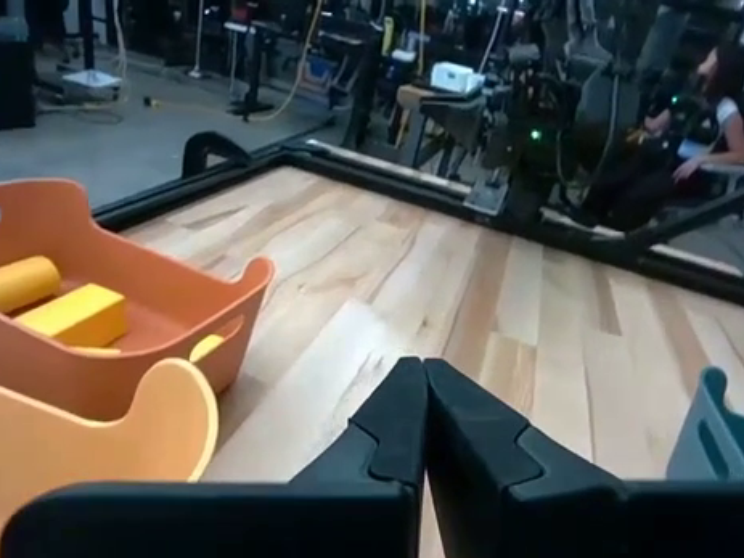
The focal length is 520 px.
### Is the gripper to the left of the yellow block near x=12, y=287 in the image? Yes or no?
no

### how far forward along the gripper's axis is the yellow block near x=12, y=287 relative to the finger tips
227 mm

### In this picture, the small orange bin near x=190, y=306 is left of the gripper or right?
left

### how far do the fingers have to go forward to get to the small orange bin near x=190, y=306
247 mm

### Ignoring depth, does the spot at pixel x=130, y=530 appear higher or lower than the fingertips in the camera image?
lower

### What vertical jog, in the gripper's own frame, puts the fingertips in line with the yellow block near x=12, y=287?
57 mm down

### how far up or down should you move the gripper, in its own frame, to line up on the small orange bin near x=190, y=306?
78 mm down

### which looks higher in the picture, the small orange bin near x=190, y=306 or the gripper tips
the small orange bin near x=190, y=306

